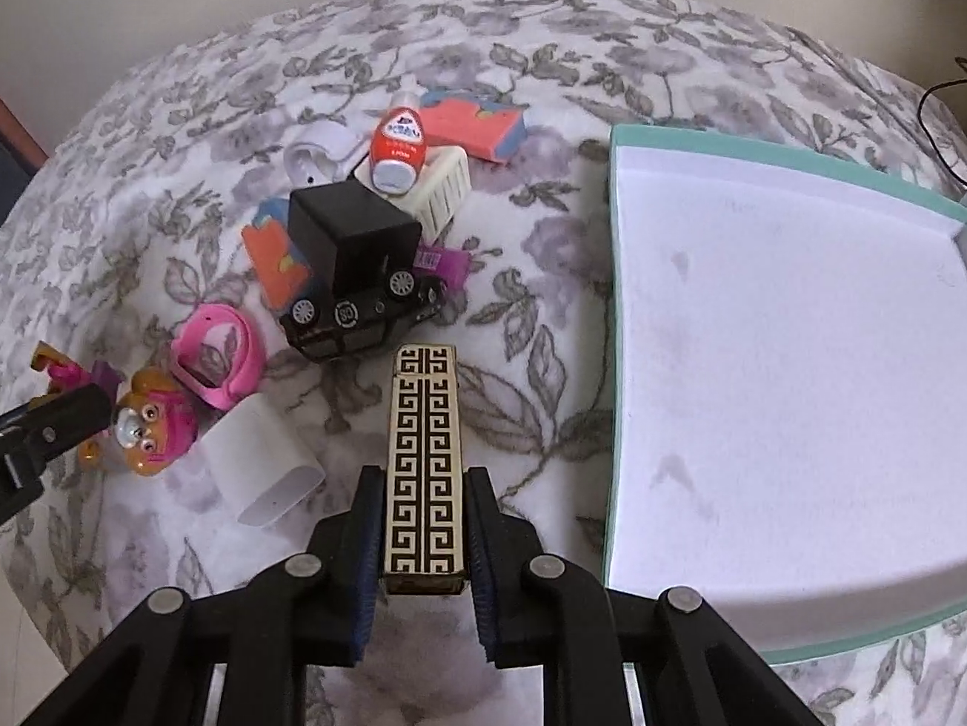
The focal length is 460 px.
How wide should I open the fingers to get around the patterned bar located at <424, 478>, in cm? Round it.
2 cm
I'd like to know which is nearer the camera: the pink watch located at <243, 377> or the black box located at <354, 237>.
the black box
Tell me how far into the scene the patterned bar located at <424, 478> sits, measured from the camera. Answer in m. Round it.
0.11 m
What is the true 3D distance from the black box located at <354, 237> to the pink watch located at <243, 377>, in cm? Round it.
9 cm
